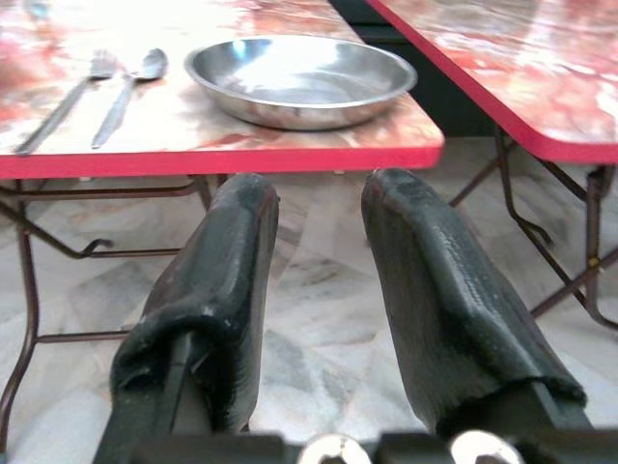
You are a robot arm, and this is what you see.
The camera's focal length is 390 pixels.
Can you measure the spot at (274, 131) to the spot at (9, 323)? Measure in cm. Answer in JSON. Answer: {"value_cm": 108.6}
How much is the distance from the spot at (385, 420) to the spot at (549, 69)? Measure in cm. Answer in JSON. Answer: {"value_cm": 72.4}
Can you tell how far the spot at (311, 155) is from the camera? Measure in cm. Answer in JSON. Answer: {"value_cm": 26.3}
Please determine how far apart the spot at (311, 155) and the spot at (6, 322) are. Measure in cm. Answer in JSON. Answer: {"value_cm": 111.4}
Between the spot at (274, 131) and the spot at (6, 322), what's closest to the camera? Answer in JSON. Answer: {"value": "spot at (274, 131)"}
So how far away from us is the spot at (549, 69) in this picture? Measure in cm. Answer in JSON. Answer: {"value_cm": 40.4}
Tell me the distance from the camera to the spot at (43, 366). Measure in cm. Answer in JSON. Answer: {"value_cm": 89.8}
